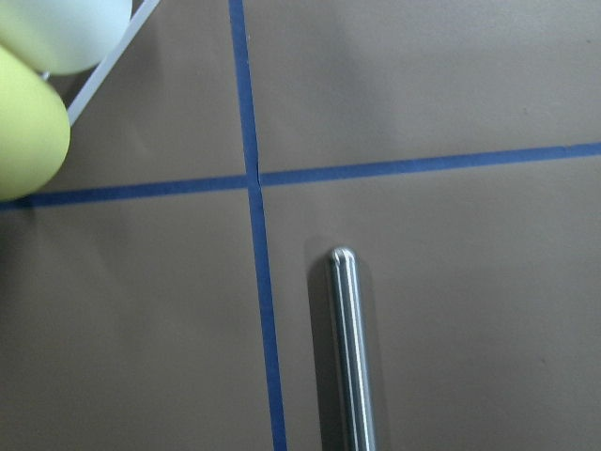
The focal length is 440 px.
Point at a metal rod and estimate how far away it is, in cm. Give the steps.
Position in the image: (343, 260)
Opposite edges: (339, 350), (366, 348)
Apparent size = sqrt((366 - 339)**2 + (350 - 348)**2) = 27 px
Real size ~ 1.9 cm
Distance from the camera = focal length * real size / apparent size = 440 * 1.9 / 27 = 31.0 cm
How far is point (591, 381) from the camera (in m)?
0.338
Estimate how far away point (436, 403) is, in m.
0.330
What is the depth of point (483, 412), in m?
0.333
